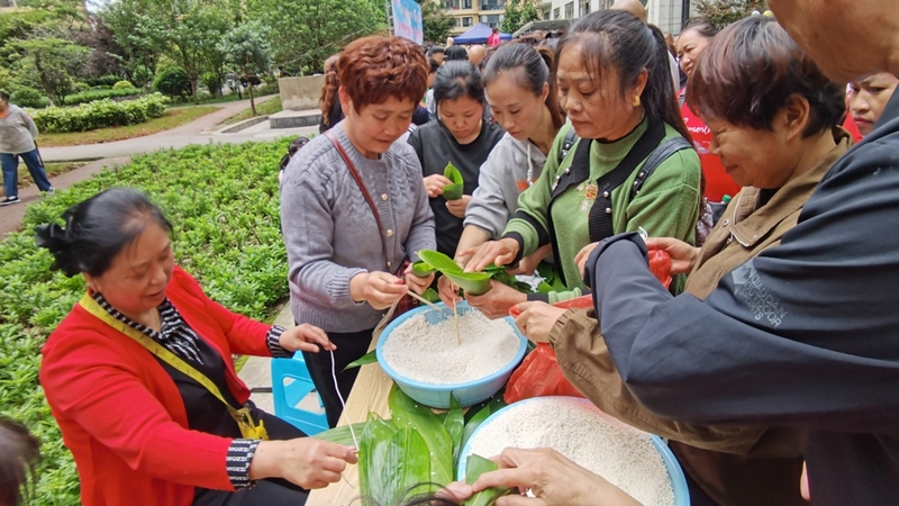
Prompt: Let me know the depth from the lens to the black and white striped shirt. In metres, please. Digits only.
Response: 1.49

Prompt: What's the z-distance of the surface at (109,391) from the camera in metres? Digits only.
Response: 1.25

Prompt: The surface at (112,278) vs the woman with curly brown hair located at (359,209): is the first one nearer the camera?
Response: Yes.

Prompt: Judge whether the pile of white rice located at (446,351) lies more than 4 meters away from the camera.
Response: No.

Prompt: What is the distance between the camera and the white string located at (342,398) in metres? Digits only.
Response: 1.60

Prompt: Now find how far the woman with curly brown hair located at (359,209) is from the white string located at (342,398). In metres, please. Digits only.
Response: 0.49

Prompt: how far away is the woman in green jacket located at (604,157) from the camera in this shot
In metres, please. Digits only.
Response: 1.51

